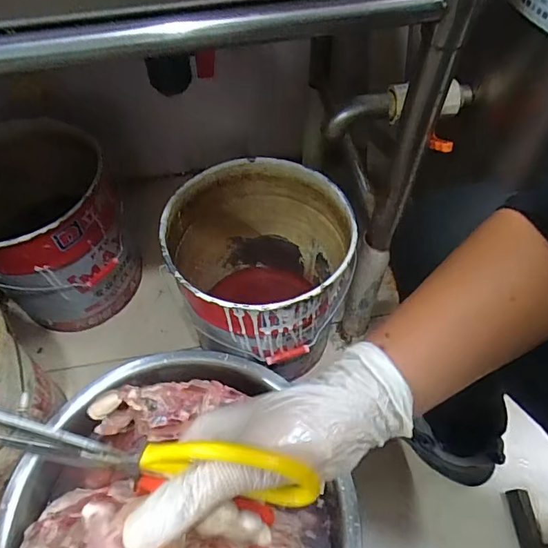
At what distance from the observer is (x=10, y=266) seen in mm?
766

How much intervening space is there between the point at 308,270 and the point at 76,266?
0.441m

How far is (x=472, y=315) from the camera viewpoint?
1.017 feet

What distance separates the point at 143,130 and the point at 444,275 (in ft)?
3.088

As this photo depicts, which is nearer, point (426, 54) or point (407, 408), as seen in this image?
point (407, 408)

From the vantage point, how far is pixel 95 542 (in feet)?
0.855

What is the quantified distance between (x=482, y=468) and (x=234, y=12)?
0.719 meters

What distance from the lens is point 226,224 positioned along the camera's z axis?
0.871 meters

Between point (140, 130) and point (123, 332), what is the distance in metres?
0.486

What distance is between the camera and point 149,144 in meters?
1.130

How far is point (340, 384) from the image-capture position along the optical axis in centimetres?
28.0

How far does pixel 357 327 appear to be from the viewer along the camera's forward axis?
0.880m

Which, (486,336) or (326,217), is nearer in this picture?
(486,336)

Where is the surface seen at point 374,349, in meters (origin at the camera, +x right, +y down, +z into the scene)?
(0.063, 0.047, 0.293)

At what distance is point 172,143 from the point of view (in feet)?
3.690

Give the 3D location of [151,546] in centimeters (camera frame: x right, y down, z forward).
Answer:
(-5.7, 12.7, 21.8)

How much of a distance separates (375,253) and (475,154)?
0.645 feet

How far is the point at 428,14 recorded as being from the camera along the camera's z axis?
1.328ft

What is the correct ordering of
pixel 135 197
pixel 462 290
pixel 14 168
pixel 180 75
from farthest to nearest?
pixel 135 197, pixel 14 168, pixel 180 75, pixel 462 290

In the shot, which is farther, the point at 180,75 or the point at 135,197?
the point at 135,197

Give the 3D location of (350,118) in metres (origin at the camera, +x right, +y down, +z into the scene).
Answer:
(0.094, -0.191, 0.564)

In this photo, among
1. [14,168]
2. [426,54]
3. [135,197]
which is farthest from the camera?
[135,197]

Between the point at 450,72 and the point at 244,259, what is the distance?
0.590m
